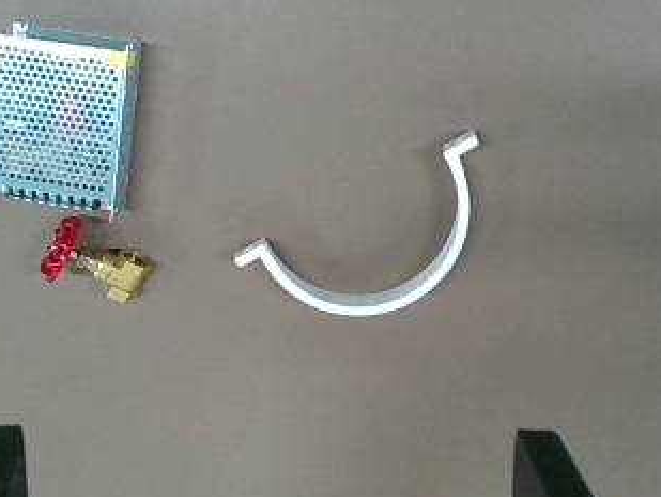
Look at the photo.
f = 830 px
**Question:** in the picture how much farther away the spot at column 612, row 493 is than the spot at column 86, row 93
Use centimetres. Answer in JSON.
**Answer:** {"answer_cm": 11.1}

**Question:** What is the depth value of the spot at column 262, row 230 in centimetres? Answer in JSON.
**Answer:** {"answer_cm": 63.5}

**Question:** What is the distance between the camera and the spot at column 285, row 136 in centimetres? Answer in JSON.
**Answer:** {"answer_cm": 61.2}

**Question:** camera to the spot at column 270, row 356 distance pls
Use centimetres. Answer in JSON.
**Answer:** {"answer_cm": 66.6}

**Question:** From where this photo was taken, how far away is the spot at column 647, row 489 in centimetres? Answer in JSON.
**Answer:** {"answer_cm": 68.3}

**Question:** How much distance separates the camera from the spot at column 52, row 463 in centimetres? Answer in JSON.
**Answer:** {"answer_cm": 70.5}

**Question:** How far is it from the spot at column 262, row 230 over to the spot at column 285, row 136 in centimetres? Answer in JSON.
**Answer:** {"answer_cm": 7.5}

